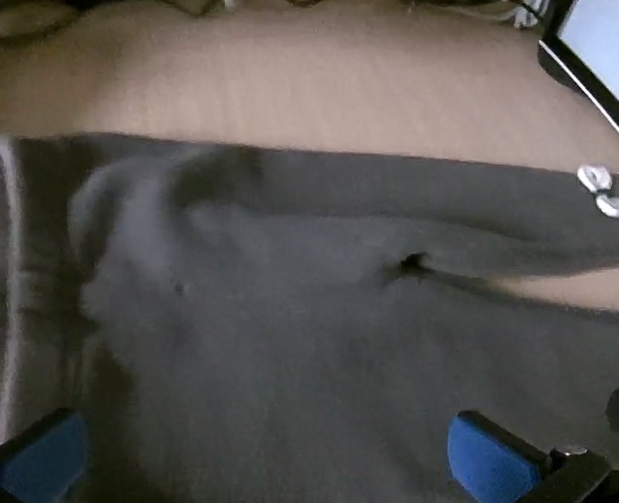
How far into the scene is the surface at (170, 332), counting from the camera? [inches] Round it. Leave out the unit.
9
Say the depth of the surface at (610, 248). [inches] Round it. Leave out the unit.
15
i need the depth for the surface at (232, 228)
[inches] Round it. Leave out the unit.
11
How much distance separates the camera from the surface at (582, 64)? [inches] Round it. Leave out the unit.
21
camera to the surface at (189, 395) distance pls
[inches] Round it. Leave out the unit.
9
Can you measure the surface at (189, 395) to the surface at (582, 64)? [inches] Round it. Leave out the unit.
20
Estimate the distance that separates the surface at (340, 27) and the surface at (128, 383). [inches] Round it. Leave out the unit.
15
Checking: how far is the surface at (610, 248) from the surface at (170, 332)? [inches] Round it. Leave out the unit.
12
